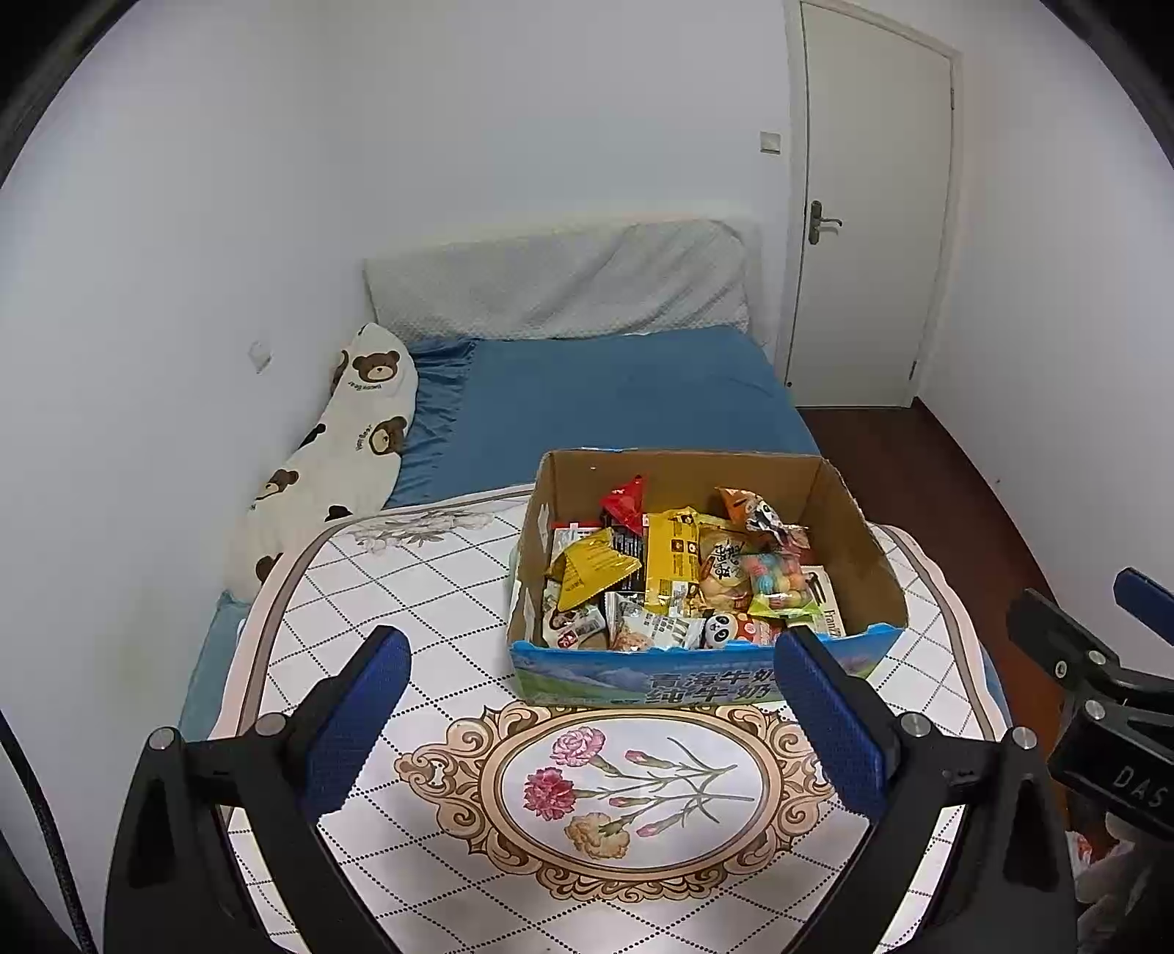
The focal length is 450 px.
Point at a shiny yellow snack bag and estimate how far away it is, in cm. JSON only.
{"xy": [588, 564], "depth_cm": 41.3}
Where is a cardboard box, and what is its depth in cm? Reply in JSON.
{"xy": [805, 488], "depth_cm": 50.9}
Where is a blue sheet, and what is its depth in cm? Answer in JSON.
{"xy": [495, 405], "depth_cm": 138.6}
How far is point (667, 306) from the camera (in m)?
1.641
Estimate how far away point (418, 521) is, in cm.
58.6
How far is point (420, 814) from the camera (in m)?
0.294
